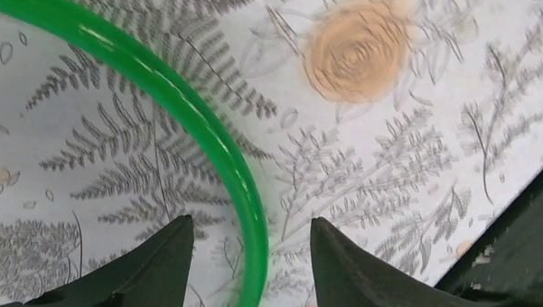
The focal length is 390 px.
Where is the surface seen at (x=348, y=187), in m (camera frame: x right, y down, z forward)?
(0.037, 0.016, 0.188)

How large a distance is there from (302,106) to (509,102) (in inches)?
3.50

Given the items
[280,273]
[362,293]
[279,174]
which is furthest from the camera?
[280,273]

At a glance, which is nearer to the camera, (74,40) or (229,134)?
(74,40)

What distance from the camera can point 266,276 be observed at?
22.1 centimetres

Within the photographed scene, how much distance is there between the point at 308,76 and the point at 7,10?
0.345ft

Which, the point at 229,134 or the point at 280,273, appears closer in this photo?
the point at 229,134

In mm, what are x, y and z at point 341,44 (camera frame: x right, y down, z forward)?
(26, -41, 148)

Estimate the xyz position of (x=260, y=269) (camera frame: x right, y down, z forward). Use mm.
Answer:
(-6, 61, 201)

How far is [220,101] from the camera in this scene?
15.7 cm

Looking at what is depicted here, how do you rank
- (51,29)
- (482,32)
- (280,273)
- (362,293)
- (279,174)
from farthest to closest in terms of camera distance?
(280,273), (279,174), (482,32), (51,29), (362,293)

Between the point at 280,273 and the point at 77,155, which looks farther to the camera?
the point at 280,273

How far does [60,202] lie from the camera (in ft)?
0.585

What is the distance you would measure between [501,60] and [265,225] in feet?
0.401

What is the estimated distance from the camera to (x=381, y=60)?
6.03 inches

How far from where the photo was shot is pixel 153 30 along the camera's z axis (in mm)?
139

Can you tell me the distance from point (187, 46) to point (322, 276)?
0.094m

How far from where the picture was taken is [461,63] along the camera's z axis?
15.7 cm

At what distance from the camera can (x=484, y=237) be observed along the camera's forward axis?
217 millimetres

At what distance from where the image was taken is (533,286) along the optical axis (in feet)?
0.797

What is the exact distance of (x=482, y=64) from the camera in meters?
0.158

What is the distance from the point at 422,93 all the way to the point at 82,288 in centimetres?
14.2

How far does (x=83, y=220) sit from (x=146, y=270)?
117 mm
